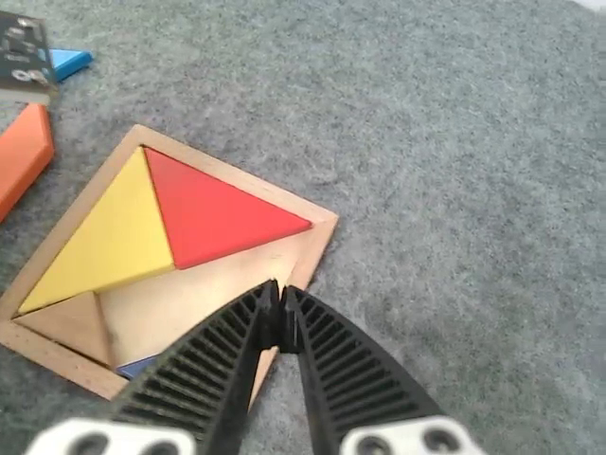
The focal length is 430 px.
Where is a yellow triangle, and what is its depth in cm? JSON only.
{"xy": [118, 245], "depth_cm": 20.4}
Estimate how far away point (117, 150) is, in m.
0.224
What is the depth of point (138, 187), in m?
0.216
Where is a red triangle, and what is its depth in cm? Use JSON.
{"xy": [213, 220], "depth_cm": 21.2}
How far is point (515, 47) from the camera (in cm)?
28.7
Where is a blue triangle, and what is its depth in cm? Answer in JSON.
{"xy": [68, 62], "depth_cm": 24.0}
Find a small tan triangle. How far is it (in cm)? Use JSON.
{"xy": [72, 322], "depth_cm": 19.0}
